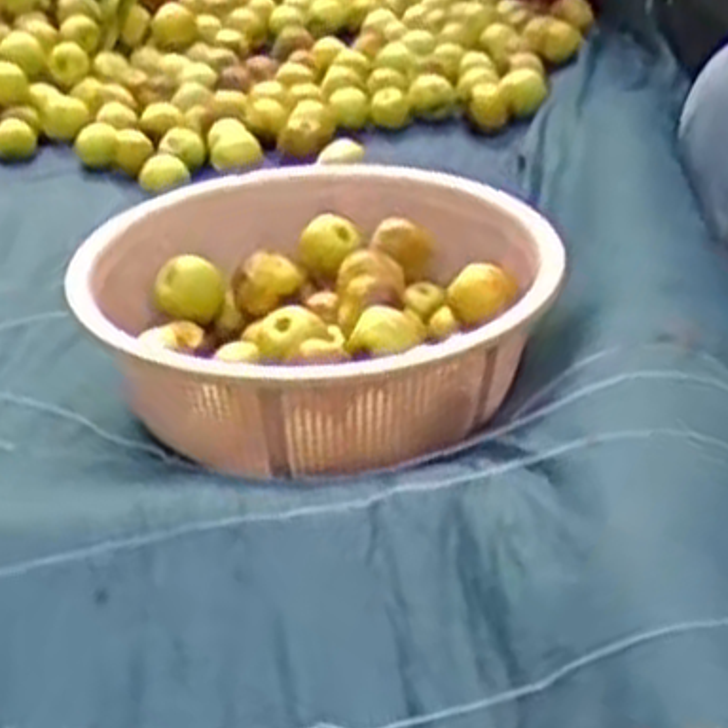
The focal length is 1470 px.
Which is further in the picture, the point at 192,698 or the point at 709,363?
the point at 709,363

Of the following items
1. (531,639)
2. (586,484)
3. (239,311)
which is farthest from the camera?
(239,311)

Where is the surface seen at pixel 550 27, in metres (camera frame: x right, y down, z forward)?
(0.158, -0.286, 1.303)

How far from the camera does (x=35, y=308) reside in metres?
0.929

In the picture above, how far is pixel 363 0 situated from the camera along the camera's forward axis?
1421 mm

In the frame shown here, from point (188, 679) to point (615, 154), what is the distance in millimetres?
586

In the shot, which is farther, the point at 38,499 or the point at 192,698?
the point at 38,499

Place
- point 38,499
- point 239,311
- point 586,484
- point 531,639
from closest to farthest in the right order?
1. point 531,639
2. point 586,484
3. point 38,499
4. point 239,311

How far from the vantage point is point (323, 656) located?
1.894 feet

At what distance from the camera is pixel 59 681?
1.943ft

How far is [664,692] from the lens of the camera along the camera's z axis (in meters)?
0.510

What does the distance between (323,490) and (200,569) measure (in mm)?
69

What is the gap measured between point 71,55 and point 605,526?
2.710 ft

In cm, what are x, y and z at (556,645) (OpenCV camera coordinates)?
(7.0, 10.3, 53.6)

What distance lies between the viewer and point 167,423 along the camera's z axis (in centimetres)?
78.2

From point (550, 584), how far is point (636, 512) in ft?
0.169

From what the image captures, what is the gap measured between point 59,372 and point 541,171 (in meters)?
0.418

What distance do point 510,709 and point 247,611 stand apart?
0.411 feet

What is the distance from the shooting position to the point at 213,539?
615mm

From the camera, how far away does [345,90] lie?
119.6cm

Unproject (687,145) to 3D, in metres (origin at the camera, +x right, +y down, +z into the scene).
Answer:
(0.220, -0.148, 1.041)

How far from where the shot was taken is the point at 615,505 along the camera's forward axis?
587mm

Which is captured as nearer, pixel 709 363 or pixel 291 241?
pixel 709 363
